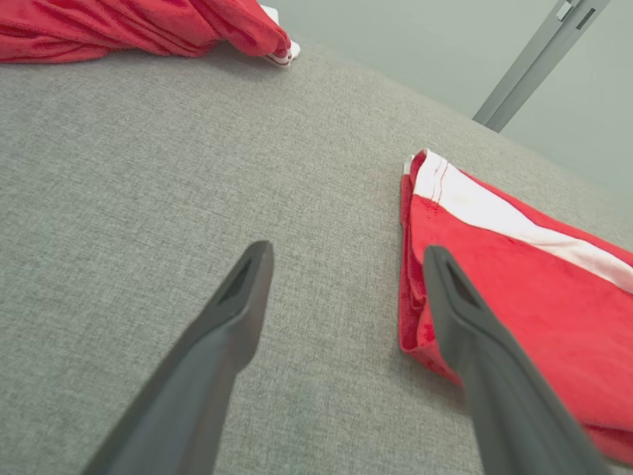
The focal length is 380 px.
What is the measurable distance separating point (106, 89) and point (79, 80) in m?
0.014

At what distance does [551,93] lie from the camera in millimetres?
634

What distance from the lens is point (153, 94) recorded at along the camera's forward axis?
0.694ft

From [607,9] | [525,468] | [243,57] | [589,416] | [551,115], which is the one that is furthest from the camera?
[551,115]

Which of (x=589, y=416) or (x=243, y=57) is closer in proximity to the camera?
(x=589, y=416)

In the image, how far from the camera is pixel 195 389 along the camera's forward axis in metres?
0.065

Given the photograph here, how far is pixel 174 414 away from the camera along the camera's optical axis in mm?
61

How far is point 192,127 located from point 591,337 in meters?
0.250

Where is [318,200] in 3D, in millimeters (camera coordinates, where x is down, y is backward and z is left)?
(-20, -204, -1)

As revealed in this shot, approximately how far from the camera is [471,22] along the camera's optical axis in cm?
57.2

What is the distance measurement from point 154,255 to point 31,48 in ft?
0.429

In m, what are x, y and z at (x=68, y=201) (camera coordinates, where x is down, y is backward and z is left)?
(-0.014, -0.155, 0.099)

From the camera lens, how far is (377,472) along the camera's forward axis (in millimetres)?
135

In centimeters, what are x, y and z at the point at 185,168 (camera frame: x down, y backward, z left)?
(-3.4, -18.6, 6.3)

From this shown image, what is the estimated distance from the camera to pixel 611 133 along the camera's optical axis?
2.171 ft

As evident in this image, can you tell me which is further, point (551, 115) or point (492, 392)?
point (551, 115)

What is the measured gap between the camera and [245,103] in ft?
0.775

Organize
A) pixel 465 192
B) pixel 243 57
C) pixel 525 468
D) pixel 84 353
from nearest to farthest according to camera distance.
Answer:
pixel 525 468, pixel 84 353, pixel 465 192, pixel 243 57

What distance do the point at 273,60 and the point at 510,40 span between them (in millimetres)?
493

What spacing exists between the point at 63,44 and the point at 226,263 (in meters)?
0.149

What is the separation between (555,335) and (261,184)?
17.6 cm

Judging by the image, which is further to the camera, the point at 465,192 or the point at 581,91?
the point at 581,91

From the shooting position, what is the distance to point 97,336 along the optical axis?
13.0 cm
